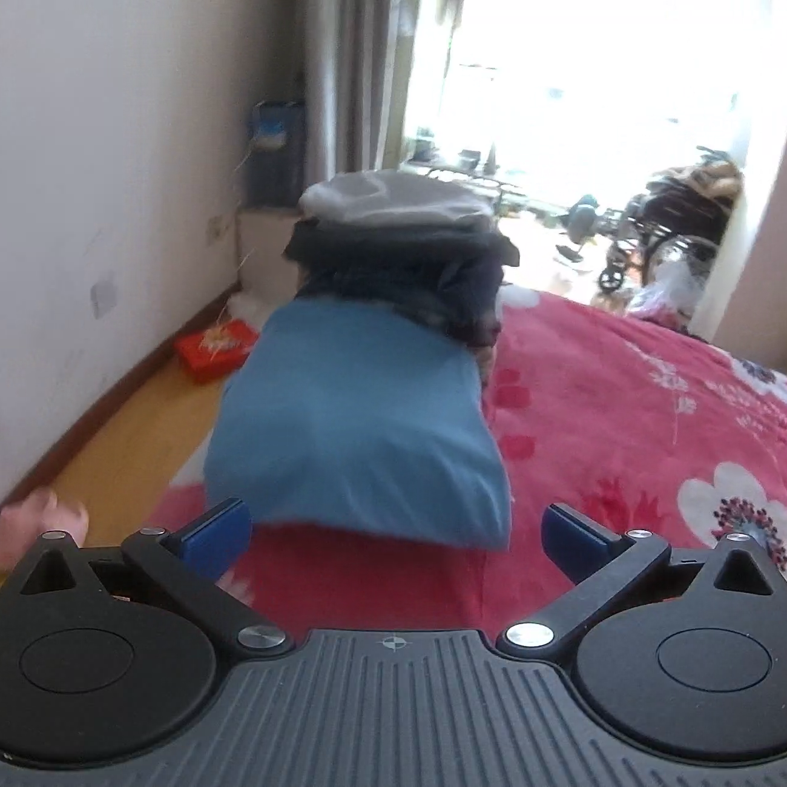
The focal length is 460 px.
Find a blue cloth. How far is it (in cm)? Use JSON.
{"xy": [352, 422], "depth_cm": 28.6}
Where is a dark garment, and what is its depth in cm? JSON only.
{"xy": [439, 277], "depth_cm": 40.8}
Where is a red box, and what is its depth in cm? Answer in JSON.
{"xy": [217, 351], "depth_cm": 117.2}
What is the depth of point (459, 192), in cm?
46.6
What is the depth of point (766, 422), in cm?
50.8
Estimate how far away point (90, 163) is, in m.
0.678
